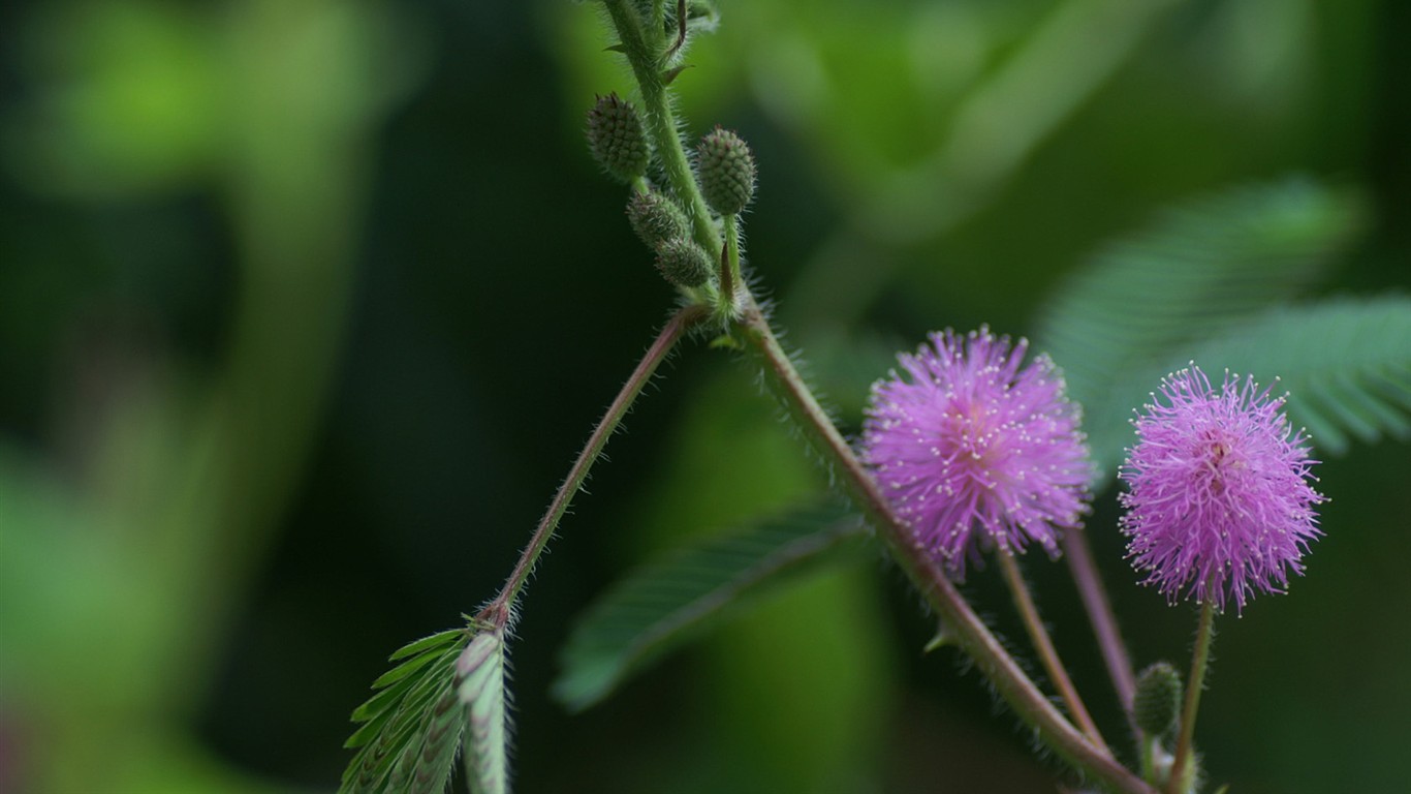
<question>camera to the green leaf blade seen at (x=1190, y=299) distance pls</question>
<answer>roughly 18.5 cm</answer>
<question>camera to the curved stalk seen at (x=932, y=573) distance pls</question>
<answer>roughly 12.8 cm</answer>
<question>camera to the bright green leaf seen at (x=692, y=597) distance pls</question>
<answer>roughly 16.6 cm</answer>
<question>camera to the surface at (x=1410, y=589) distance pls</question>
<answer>roughly 24.5 cm</answer>
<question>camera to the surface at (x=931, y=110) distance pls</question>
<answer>roughly 25.7 cm</answer>
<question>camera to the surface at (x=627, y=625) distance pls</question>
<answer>roughly 17.2 cm</answer>
